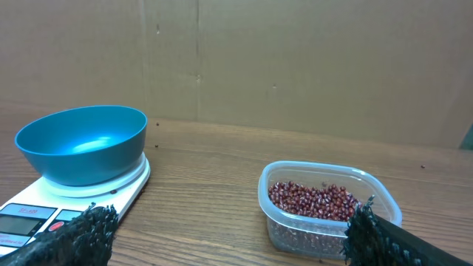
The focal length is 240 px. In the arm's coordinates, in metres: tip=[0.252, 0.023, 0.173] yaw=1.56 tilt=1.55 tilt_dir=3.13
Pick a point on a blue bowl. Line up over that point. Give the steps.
Blue bowl: pixel (81, 145)
Where the gripper would land: below the image
Offset right in the image ~ -0.256 m
Offset up in the image ~ 0.286 m
Image right, in the arm's axes = (cos(yaw), sin(yaw)) = (cos(1.56), sin(1.56)) = (0.011, 1.000)
Image up, in the arm's axes = (-sin(yaw), cos(yaw)) = (-1.000, 0.011)
Move = offset right * image right + offset up * image up = -0.256 * (0.011, 1.000) + 0.286 * (-1.000, 0.011) = (-0.289, -0.253) m
New position = tip + move = (0.252, 0.023) + (-0.289, -0.253) = (-0.037, -0.230) m
Distance to move = sqrt((-0.289)**2 + (-0.253)**2) = 0.384 m
Lined up before the move (within 0.02 m)? 0.384 >= 0.02, so no
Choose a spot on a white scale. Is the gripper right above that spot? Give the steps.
White scale: pixel (49, 202)
Where the gripper would land: below the image
Offset right in the image ~ -0.239 m
Offset up in the image ~ 0.172 m
Image right, in the arm's axes = (cos(yaw), sin(yaw)) = (cos(1.56), sin(1.56)) = (0.011, 1.000)
Image up, in the arm's axes = (-sin(yaw), cos(yaw)) = (-1.000, 0.011)
Move = offset right * image right + offset up * image up = -0.239 * (0.011, 1.000) + 0.172 * (-1.000, 0.011) = (-0.175, -0.237) m
New position = tip + move = (0.252, 0.023) + (-0.175, -0.237) = (0.077, -0.214) m
Distance to move = sqrt((-0.175)**2 + (-0.237)**2) = 0.295 m
Lined up (within 0.02 m)? 0.295 >= 0.02, so no
